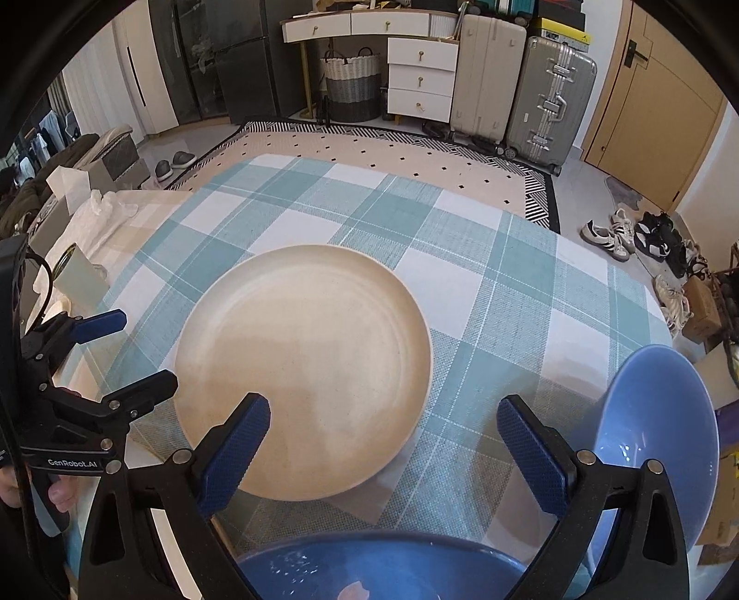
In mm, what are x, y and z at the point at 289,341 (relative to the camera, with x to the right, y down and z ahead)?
(-78, 18, 230)

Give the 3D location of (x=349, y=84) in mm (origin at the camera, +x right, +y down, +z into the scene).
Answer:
(-210, -1500, 1335)

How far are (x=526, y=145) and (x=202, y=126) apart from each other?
2.859 m

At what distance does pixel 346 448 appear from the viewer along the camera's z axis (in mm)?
186

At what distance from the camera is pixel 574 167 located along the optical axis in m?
1.469

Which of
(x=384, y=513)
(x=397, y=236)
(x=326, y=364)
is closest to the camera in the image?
(x=384, y=513)

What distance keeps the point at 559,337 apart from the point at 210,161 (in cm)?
207.6

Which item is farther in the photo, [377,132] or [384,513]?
[377,132]

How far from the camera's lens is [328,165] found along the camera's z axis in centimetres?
37.3

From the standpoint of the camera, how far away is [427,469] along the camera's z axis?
18.1 centimetres

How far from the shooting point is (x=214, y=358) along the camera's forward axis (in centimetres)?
21.9

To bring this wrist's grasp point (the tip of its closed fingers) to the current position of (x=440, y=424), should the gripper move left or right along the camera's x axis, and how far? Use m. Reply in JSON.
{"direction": "right", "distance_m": 0.042}

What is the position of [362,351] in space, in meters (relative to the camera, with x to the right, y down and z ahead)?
(-0.016, 0.025, 0.227)

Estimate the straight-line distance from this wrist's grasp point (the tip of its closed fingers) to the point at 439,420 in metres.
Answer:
0.090

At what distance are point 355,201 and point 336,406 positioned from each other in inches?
9.58

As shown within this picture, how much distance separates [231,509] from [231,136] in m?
2.389

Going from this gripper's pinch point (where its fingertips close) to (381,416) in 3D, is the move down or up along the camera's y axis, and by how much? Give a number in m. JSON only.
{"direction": "down", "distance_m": 0.033}

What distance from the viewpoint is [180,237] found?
30.5 centimetres

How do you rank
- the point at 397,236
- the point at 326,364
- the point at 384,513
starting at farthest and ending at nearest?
the point at 397,236
the point at 326,364
the point at 384,513

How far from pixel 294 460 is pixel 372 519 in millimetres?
70

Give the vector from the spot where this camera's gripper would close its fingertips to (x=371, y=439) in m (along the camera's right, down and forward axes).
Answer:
(-0.009, 0.048, 0.058)

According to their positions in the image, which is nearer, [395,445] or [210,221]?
[395,445]

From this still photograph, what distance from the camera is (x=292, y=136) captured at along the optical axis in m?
1.500

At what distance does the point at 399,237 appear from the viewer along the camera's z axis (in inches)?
11.47

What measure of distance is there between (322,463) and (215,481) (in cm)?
13.2

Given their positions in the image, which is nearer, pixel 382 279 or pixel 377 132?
pixel 382 279

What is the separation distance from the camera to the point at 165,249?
11.66 inches
